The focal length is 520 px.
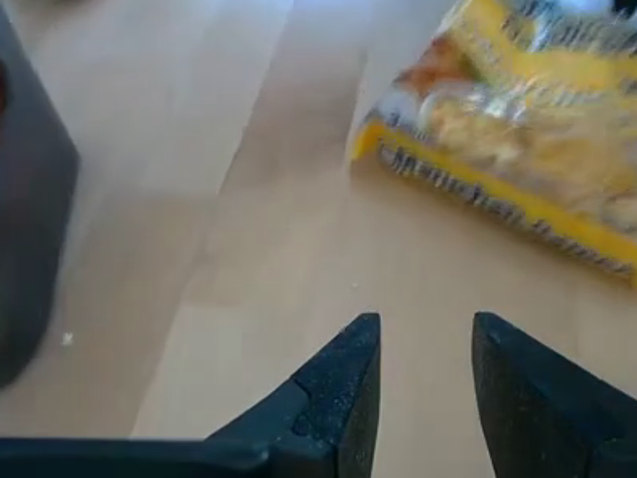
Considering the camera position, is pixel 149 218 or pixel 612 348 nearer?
pixel 612 348

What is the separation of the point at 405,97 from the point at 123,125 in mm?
133

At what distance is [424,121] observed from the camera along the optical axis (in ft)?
0.638

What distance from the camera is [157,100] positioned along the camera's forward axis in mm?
259

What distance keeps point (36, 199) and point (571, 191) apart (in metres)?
0.189

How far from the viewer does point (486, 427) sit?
9.1 cm

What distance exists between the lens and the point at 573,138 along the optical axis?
0.178 metres

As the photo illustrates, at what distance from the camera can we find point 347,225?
8.07 inches

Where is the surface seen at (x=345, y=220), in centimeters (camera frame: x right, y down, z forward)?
(1.1, -0.7, 20.7)

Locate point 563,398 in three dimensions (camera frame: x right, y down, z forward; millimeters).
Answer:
(32, 21, 66)

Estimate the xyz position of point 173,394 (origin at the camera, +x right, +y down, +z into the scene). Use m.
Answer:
(-0.047, 0.051, 0.175)

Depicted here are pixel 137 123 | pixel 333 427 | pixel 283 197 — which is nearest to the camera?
pixel 333 427

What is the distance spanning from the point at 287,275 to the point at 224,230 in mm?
34

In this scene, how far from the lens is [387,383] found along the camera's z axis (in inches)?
6.61

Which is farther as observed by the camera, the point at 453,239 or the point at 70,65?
the point at 70,65

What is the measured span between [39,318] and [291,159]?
0.365ft

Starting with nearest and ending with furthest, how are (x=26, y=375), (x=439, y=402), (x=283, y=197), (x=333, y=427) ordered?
(x=333, y=427)
(x=439, y=402)
(x=26, y=375)
(x=283, y=197)

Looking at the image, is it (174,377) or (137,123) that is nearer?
(174,377)

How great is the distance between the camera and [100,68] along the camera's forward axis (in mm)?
278

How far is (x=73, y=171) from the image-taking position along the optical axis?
0.760ft

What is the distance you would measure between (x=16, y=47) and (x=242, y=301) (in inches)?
4.80

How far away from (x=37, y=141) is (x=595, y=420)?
20.8cm

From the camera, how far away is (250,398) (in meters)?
0.171
